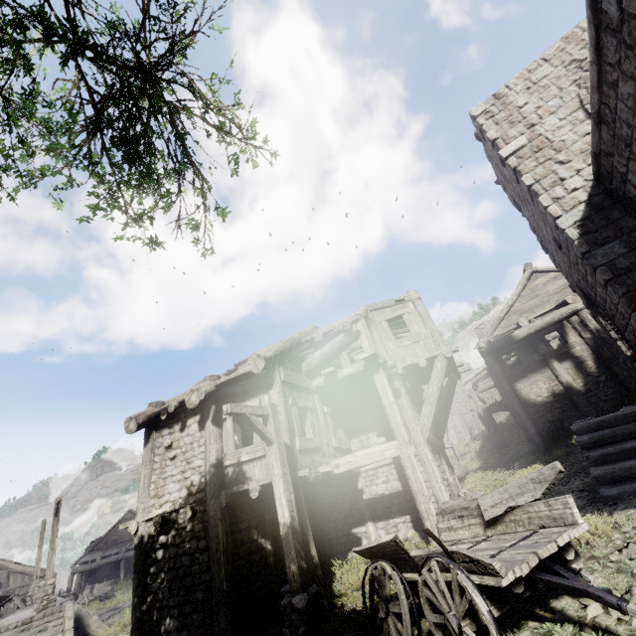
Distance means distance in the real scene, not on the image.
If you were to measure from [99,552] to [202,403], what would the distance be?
37.2 m

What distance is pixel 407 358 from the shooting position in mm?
12578

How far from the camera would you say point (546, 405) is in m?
16.4

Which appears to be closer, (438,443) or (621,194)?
(621,194)

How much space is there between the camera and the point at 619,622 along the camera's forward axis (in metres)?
3.41

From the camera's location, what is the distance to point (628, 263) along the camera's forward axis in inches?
285

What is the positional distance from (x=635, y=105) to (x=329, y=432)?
10442mm

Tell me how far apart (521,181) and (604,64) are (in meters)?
4.67

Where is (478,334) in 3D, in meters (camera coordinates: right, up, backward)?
(20.27, -2.07, -40.16)

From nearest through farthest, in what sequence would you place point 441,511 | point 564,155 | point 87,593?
point 441,511
point 564,155
point 87,593

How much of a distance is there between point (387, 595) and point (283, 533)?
2.33 meters

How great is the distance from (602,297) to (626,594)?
773 centimetres

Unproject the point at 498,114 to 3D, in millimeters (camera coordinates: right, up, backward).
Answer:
(5667, 6386, -9992)

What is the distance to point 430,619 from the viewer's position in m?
3.80

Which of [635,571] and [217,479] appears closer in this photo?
[635,571]

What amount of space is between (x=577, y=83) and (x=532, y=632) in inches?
480

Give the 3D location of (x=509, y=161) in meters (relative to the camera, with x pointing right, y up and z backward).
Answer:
(5.67, 4.64, -9.43)

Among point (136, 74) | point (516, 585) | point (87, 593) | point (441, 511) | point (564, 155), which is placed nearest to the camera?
point (136, 74)

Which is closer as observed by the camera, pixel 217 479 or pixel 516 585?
pixel 516 585

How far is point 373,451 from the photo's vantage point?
9602 mm

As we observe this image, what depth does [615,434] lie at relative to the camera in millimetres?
7914

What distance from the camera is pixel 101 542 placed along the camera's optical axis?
112ft

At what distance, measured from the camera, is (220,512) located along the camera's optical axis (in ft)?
27.0
